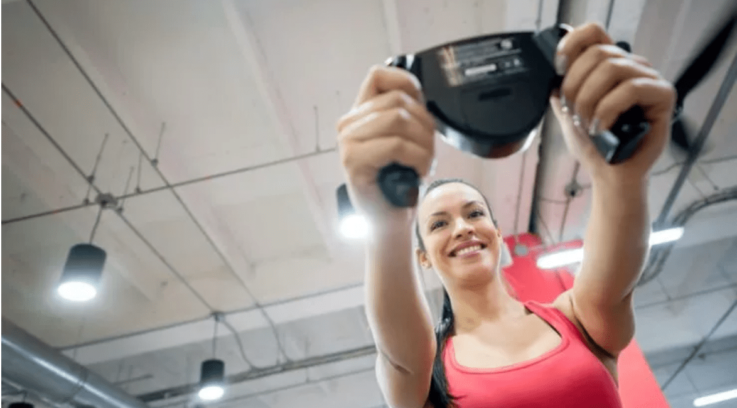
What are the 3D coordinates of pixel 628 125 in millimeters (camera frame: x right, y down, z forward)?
(304, -91, 547)

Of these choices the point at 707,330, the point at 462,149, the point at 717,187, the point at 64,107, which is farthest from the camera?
the point at 707,330

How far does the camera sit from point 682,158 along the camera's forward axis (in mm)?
4195

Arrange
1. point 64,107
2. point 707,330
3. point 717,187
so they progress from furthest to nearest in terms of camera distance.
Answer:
point 707,330, point 717,187, point 64,107

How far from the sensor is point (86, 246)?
353 cm

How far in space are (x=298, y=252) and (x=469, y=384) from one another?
4764 mm

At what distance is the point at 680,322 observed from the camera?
24.3ft

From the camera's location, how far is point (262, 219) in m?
4.91

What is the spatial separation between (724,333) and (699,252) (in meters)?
2.27

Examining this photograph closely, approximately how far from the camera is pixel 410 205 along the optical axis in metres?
0.55

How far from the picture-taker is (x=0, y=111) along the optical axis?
3.42 m

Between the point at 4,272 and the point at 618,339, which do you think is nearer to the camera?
the point at 618,339

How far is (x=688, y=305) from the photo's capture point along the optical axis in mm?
7395

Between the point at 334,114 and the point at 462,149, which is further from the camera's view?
the point at 334,114

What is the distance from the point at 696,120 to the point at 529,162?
163 cm

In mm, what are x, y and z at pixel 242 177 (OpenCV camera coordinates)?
(-1151, -238, 4273)

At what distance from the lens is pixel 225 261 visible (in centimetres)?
512

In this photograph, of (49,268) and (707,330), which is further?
(707,330)

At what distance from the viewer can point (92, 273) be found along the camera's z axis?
339 centimetres

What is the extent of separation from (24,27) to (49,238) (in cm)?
267

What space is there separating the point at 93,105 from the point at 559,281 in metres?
4.09

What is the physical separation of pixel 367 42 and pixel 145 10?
4.92 feet

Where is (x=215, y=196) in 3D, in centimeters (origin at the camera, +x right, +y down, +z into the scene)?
(-148, -7, 451)
